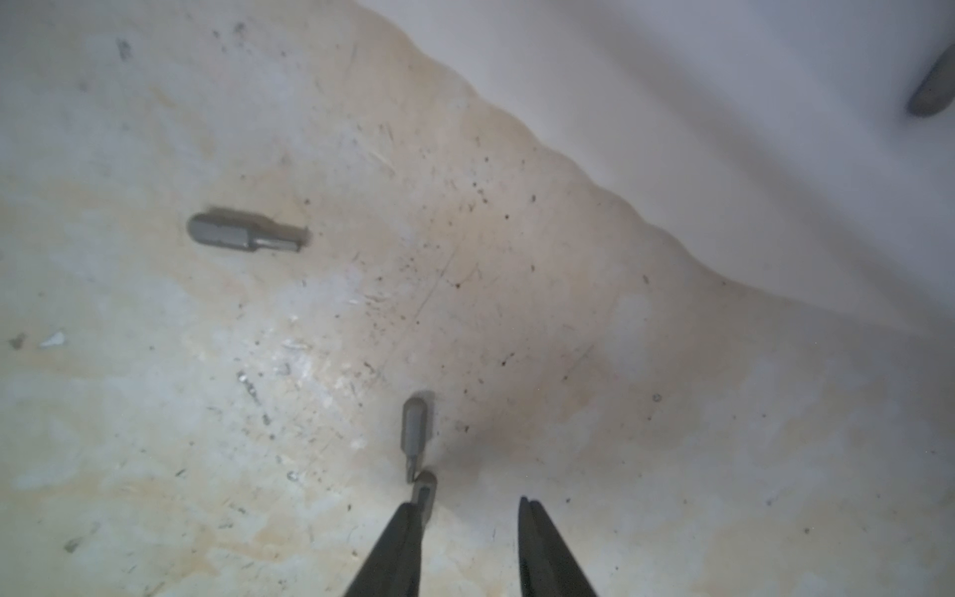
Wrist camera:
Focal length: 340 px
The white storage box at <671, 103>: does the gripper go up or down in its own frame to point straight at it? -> up
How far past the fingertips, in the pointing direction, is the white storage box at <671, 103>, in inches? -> 1.3
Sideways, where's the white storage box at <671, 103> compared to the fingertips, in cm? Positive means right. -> 4.8
